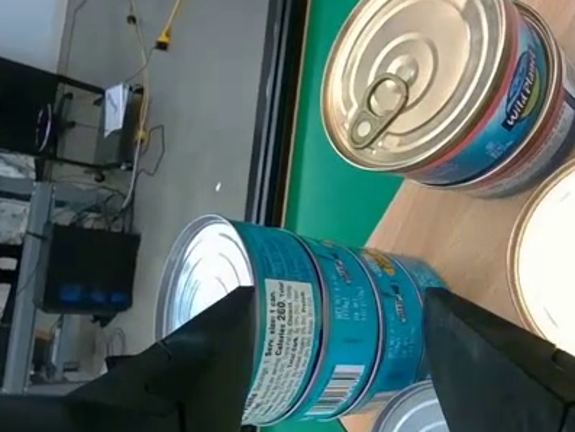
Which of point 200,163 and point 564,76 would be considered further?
point 200,163

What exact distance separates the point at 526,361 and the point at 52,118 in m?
3.750

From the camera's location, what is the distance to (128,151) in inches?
103.60

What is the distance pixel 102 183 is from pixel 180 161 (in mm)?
899

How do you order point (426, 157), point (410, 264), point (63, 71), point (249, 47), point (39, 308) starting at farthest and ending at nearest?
point (63, 71)
point (39, 308)
point (249, 47)
point (410, 264)
point (426, 157)

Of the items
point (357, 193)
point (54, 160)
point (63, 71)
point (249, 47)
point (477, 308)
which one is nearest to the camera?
point (477, 308)

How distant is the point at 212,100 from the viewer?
2105 mm

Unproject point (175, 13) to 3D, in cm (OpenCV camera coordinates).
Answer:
(-58.8, -106.5, 251.3)

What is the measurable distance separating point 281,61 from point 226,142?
1564 mm

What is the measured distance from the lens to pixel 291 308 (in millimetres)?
167

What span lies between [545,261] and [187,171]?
211.5cm

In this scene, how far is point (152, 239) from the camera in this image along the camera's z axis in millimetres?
2388

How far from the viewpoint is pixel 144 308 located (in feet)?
7.778

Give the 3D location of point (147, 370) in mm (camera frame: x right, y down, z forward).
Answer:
(-20, 22, 68)

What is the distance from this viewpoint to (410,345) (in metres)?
0.203

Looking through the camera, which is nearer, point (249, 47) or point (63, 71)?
point (249, 47)

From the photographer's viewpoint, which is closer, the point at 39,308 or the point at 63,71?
the point at 39,308

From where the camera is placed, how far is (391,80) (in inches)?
7.12

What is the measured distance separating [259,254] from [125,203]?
262.0 centimetres

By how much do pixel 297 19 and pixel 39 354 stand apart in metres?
3.003

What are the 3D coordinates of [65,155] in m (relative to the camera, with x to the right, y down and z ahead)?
(-1.568, -0.424, 3.341)

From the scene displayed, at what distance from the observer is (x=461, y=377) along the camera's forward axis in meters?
0.086

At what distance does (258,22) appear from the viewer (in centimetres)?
192.1
